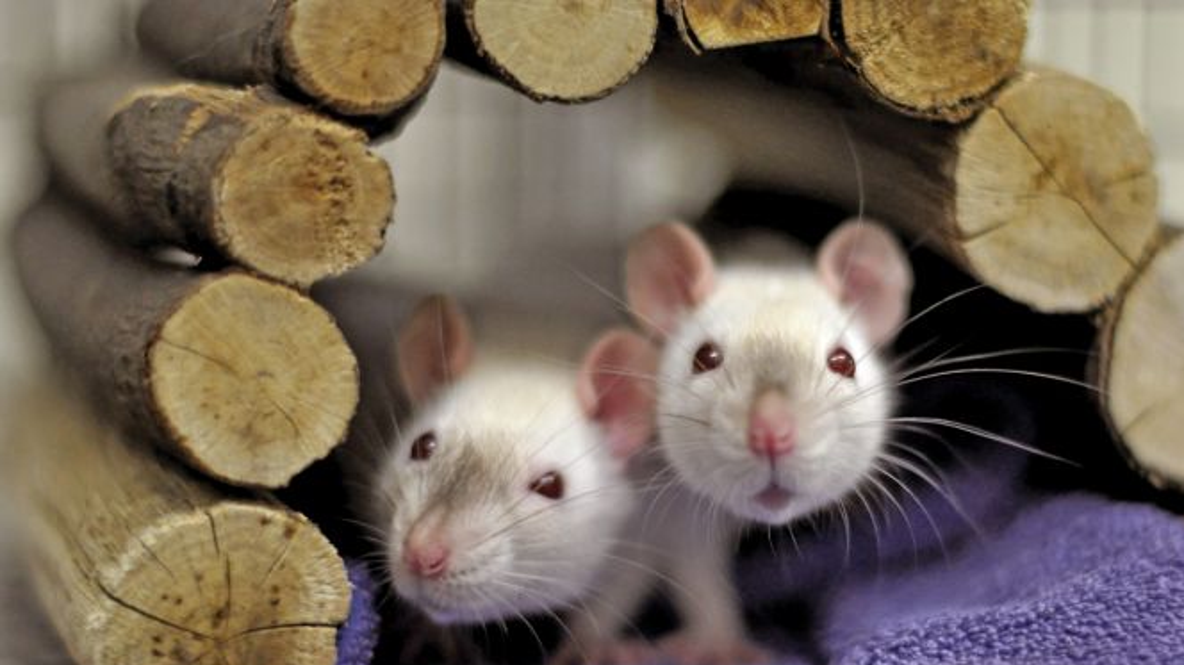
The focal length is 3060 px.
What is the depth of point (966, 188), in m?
0.473
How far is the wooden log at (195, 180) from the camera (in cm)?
43.3
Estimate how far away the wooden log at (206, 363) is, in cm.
43.4
